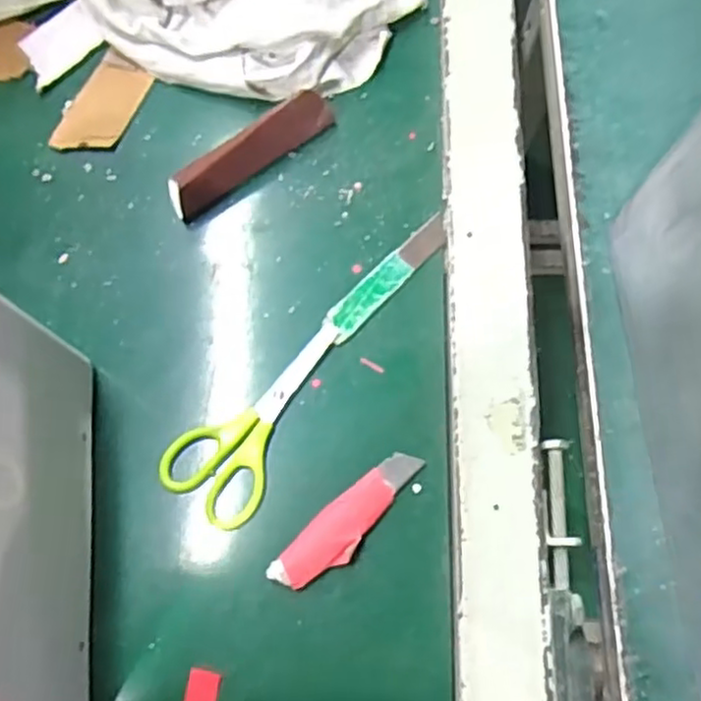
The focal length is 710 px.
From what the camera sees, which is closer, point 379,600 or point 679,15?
point 379,600

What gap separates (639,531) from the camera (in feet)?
1.33

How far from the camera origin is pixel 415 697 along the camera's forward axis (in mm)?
378

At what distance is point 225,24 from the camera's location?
0.46m

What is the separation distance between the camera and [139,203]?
18.02 inches

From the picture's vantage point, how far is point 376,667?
38.1cm

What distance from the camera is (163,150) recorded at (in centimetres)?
47.0

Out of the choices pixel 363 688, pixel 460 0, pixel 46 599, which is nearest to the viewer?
pixel 46 599

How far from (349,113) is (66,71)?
198 mm

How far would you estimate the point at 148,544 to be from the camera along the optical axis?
39.2cm

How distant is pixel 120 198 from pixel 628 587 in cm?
38.7

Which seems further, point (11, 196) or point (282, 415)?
point (11, 196)

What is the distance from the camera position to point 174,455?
40.6 cm

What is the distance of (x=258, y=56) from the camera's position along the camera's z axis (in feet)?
1.53

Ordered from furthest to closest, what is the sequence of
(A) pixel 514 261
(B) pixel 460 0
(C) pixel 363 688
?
(B) pixel 460 0 > (A) pixel 514 261 > (C) pixel 363 688

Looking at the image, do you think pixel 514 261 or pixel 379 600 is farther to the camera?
pixel 514 261

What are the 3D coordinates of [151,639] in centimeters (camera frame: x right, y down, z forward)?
(-10.5, 15.4, 37.8)

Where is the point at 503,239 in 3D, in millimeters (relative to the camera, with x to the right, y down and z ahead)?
(95, -69, 440)

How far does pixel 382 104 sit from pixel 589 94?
145 millimetres

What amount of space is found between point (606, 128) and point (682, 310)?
176mm

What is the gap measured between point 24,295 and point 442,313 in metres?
0.26

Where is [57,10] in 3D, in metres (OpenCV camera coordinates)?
(-0.204, -0.237, 0.496)

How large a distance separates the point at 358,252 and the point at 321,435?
11.8 centimetres
